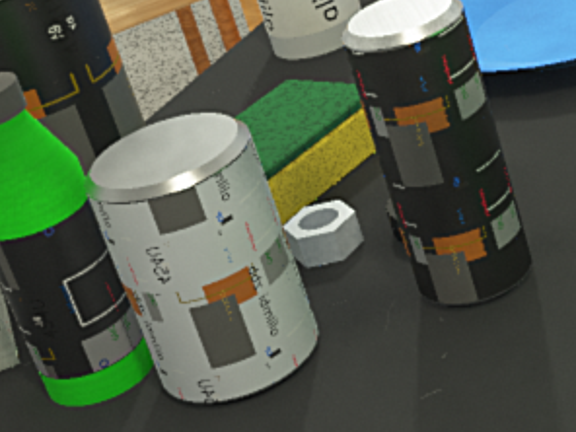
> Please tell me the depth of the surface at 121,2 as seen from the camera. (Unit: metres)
2.55 m or so.
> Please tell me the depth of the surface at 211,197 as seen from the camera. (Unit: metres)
0.71 m or so.
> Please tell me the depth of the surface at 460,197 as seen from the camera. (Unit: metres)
0.73 m or so.
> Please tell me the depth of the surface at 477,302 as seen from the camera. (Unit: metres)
0.75 m or so.
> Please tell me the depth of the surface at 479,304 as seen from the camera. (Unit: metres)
0.76 m or so.
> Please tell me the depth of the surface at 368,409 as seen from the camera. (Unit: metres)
0.71 m or so.
